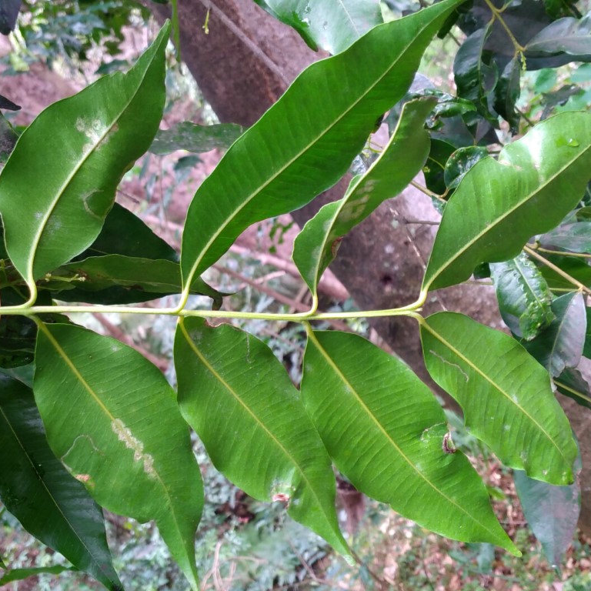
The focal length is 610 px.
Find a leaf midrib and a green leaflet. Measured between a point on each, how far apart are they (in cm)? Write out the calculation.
Leaf midrib: pixel (290, 162), depth: about 13.6 cm
Green leaflet: pixel (78, 164), depth: about 14.3 cm
Gap across the image: about 5.0 cm
Depth gap = 14.3 - 13.6 = 0.7 cm
Straight-line distance = sqrt(gap across the image^2 + depth gap^2) = sqrt(5.0^2 + 0.7^2) = 5.0 cm
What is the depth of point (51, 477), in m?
0.180
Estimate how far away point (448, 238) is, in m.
0.144
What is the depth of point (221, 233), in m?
0.145
